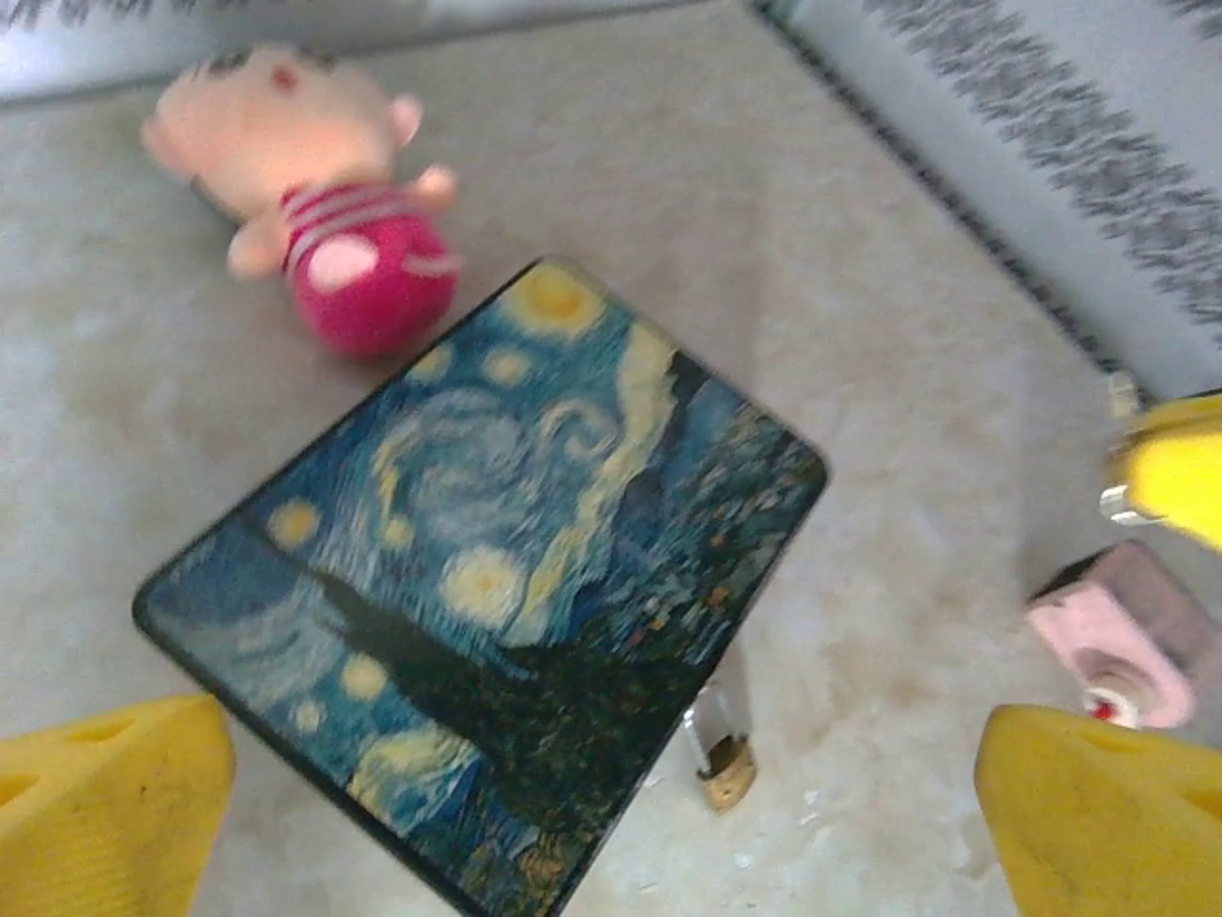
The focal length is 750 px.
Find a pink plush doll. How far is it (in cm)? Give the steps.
Position in the image: (277, 132)
Opposite edges: (232, 54), (424, 331)
Span in pixels = √((424 - 232)² + (331 - 54)²) = 337 px
True span ≈ 16.7 cm
Distance = focal length × true span / span in pixels = 750 × 16.7 / 337 = 37.2 cm
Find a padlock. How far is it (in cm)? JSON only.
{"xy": [728, 768], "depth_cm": 33.5}
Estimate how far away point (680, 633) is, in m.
0.296
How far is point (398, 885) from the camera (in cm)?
30.4
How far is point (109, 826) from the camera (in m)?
0.073
